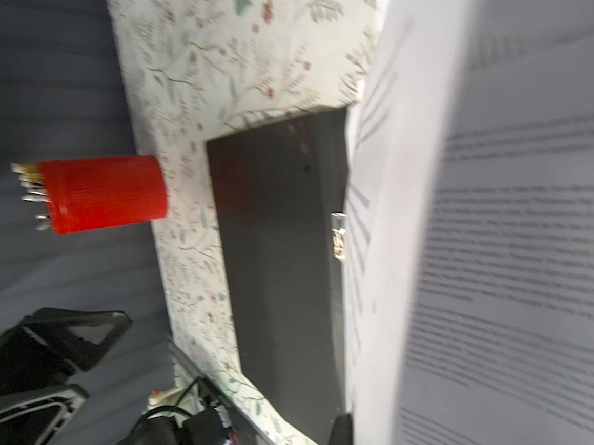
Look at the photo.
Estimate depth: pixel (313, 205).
29.2 cm
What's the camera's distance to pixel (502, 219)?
16.3 cm
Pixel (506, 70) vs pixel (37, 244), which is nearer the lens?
pixel (506, 70)
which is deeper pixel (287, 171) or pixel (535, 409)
pixel (287, 171)
